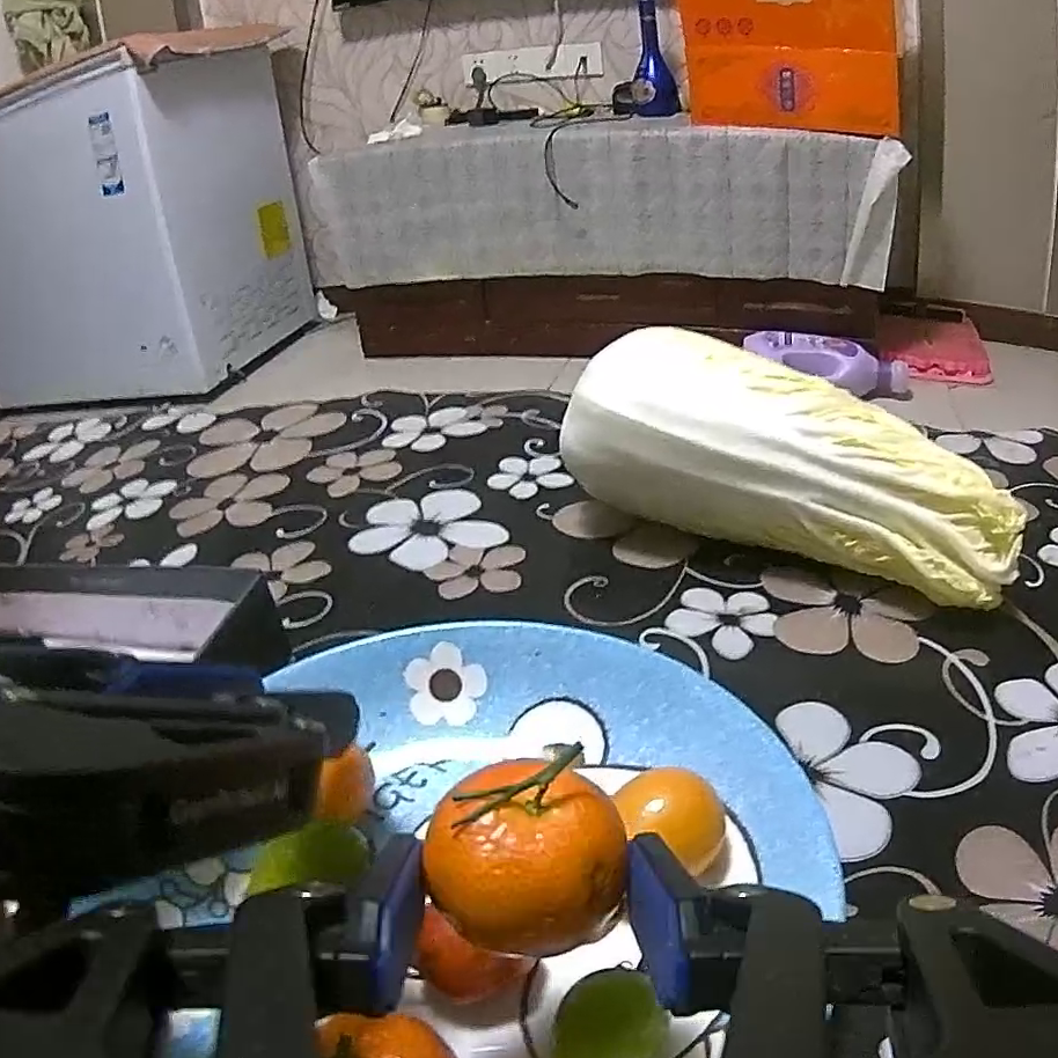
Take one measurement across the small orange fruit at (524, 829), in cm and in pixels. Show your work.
Physical size ≈ 3.3 cm
Opposite edges: (524, 759), (524, 954)
Size in the image = 954 - 759 = 195 px
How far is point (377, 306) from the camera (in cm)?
185.2
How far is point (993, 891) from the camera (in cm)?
22.0
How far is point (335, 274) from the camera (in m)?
2.207
